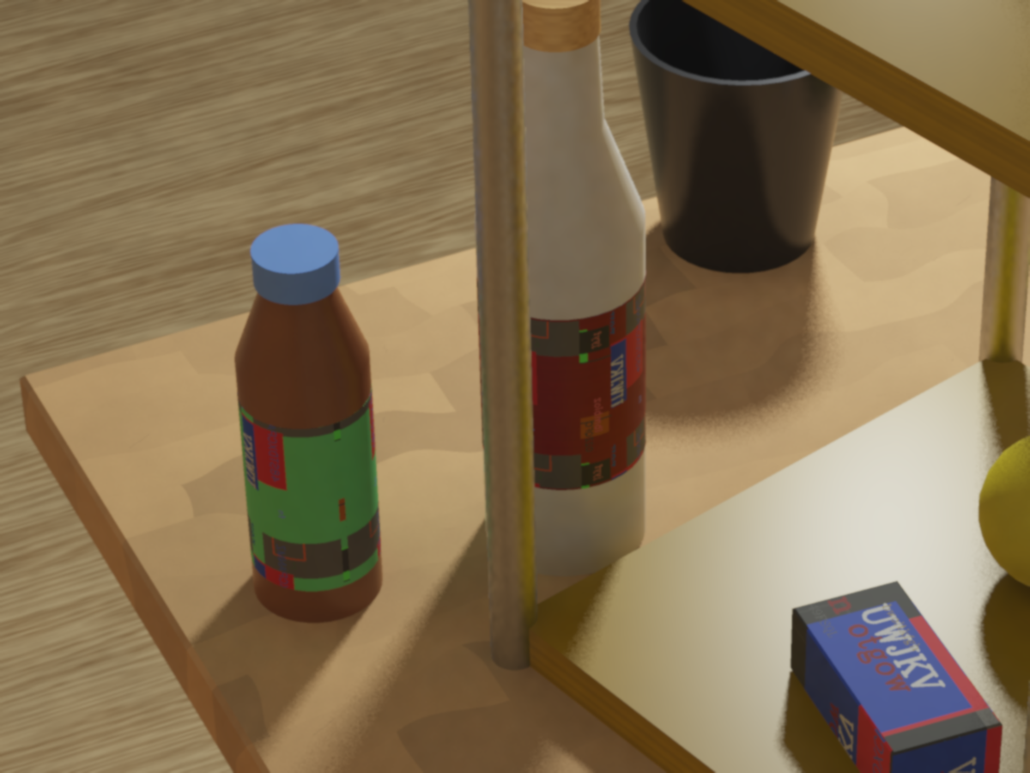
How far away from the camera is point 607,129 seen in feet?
4.07

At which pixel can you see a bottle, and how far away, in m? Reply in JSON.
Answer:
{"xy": [307, 434], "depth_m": 1.251}

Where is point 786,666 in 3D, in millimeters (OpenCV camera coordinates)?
(94, 97, 1250)

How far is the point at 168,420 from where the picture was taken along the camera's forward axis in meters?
1.40

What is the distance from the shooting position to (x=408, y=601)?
1311 millimetres

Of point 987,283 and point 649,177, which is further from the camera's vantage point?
point 649,177

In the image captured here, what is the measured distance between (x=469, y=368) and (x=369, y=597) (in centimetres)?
14.8

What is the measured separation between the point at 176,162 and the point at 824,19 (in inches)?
67.76

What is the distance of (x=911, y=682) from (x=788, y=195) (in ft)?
1.01

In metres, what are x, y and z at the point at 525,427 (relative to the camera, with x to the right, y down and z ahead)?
(0.004, 0.014, 1.218)

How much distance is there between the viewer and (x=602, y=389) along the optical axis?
1.27m

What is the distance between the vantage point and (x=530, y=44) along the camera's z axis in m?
1.21

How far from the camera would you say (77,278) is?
257.0cm

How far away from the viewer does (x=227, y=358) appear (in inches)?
56.49

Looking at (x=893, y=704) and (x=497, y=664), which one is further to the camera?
(x=497, y=664)

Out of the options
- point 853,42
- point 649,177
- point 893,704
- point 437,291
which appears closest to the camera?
point 853,42

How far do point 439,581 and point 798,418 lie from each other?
0.17 meters

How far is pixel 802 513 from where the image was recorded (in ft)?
4.33
